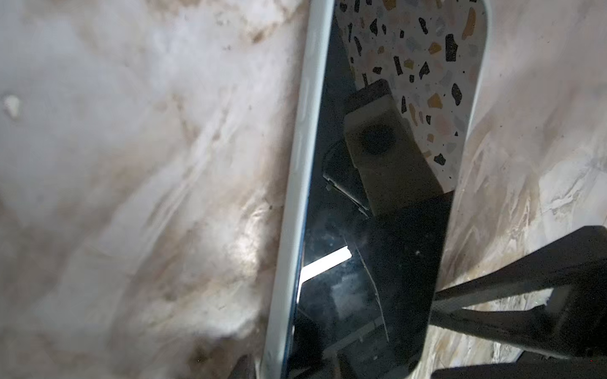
lens-to-pixel <2, 327> distance (inches): 2.3
greater camera distance (pixel <595, 65>, pixel <362, 172>): pixel <595, 65>
pixel <60, 146> distance from viewpoint (inches): 2.4
dist pixel <2, 327> to pixel <60, 146> (inches): 1.5
